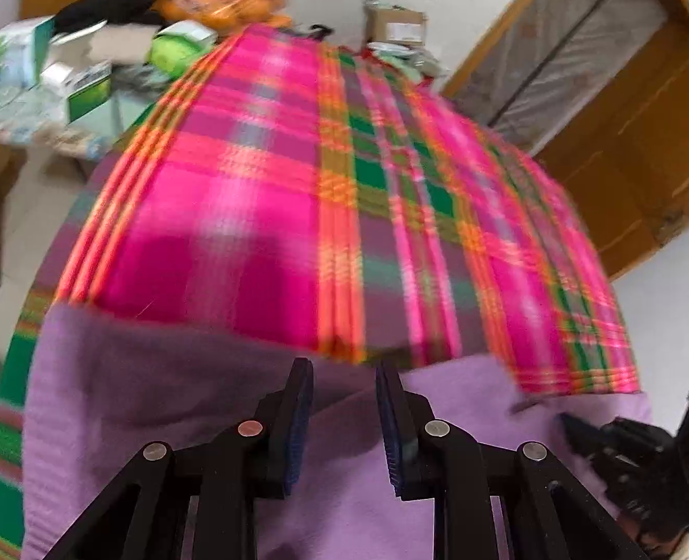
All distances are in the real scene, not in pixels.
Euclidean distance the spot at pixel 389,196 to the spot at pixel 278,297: 13.9cm
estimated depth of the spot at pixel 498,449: 7.0cm
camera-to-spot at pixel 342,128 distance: 28.5cm
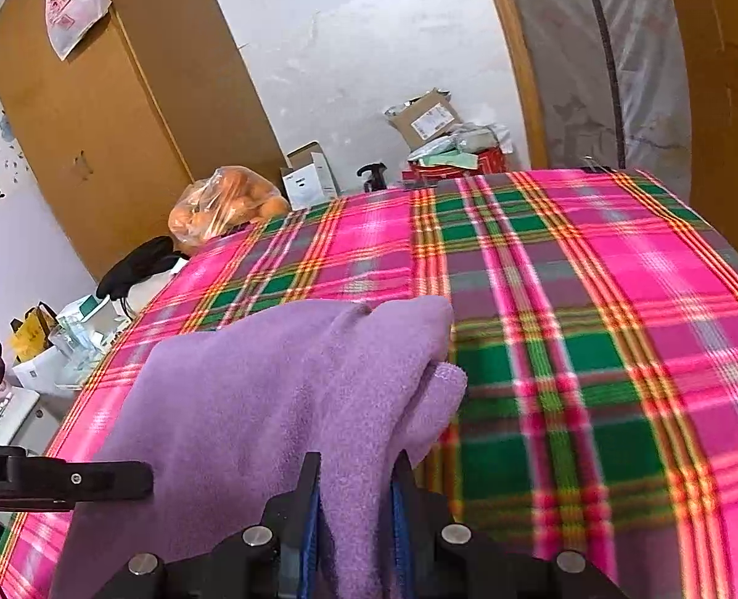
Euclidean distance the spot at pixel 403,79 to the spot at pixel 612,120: 90.5cm
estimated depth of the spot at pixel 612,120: 124.6cm
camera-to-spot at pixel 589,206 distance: 37.5cm
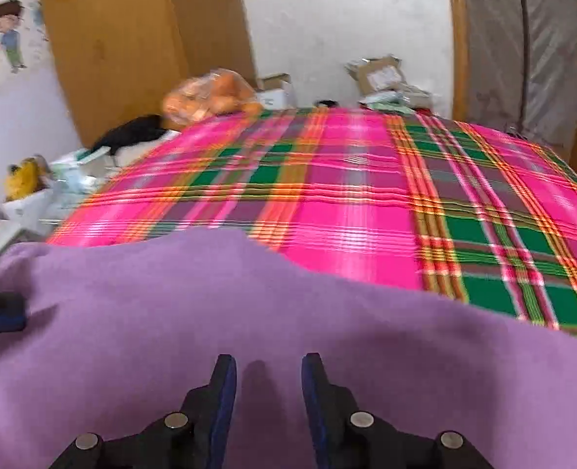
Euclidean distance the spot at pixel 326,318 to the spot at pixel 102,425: 12.8cm
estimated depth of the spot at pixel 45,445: 8.9cm
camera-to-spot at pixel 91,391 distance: 11.9cm
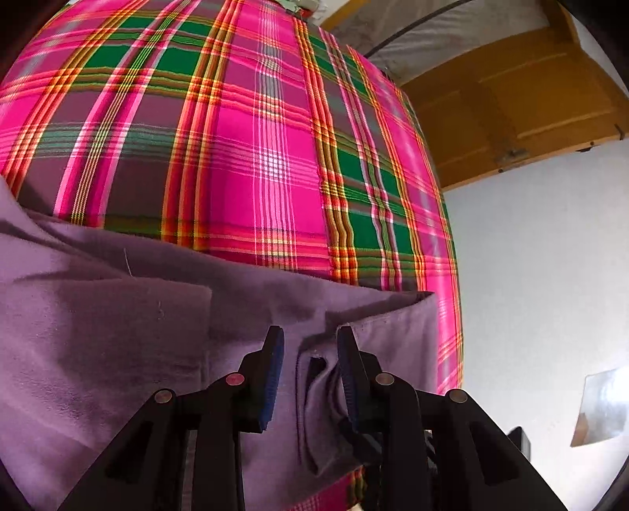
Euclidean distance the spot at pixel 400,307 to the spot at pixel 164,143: 24.2cm
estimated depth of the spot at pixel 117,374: 6.7cm
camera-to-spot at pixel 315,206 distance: 19.7cm
